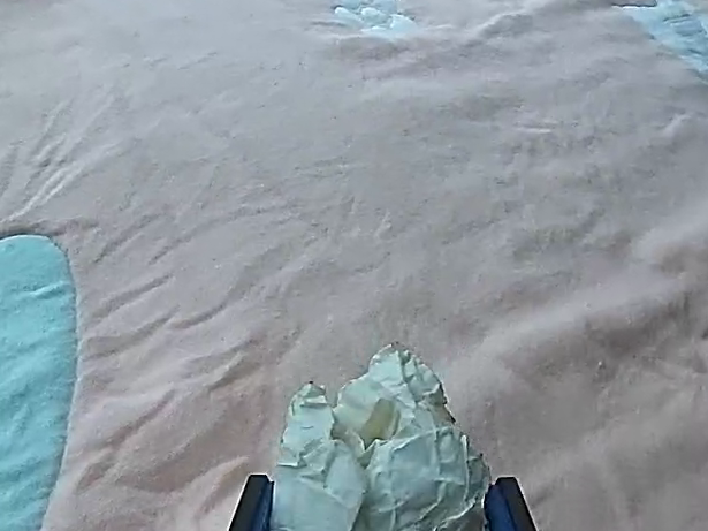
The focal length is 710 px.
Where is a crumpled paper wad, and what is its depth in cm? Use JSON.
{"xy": [378, 515], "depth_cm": 10.6}
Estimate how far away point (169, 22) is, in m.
0.289
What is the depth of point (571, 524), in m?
0.203
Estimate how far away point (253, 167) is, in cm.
25.1
